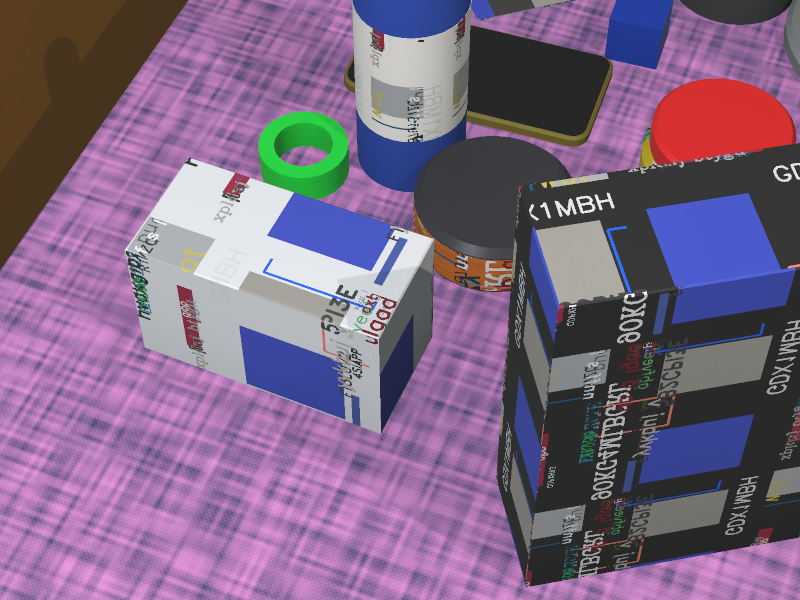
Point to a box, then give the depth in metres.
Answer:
(283, 292), 0.789 metres

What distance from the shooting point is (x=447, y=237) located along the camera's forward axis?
86.9 centimetres

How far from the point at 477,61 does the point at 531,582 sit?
0.333 metres

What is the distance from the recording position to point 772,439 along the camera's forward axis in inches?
28.43

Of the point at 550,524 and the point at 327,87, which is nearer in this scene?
the point at 550,524

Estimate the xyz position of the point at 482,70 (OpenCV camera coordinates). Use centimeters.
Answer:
(4.7, -13.1, 97.7)

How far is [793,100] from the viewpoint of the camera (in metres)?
0.973

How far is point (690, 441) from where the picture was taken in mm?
710

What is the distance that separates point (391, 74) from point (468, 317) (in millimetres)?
130

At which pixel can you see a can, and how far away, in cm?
[478,206], 88.0 cm

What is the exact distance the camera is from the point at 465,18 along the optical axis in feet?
2.797

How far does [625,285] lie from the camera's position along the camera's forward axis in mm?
622

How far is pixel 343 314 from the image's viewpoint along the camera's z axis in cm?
78.2

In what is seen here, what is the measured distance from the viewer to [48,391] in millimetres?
853

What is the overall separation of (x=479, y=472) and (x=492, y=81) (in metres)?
0.256

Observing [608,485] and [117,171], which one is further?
[117,171]

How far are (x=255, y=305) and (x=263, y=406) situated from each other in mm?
72

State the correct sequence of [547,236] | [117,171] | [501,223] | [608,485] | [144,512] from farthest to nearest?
1. [117,171]
2. [501,223]
3. [144,512]
4. [608,485]
5. [547,236]

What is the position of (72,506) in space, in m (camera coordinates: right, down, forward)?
(-0.156, 0.098, 0.813)
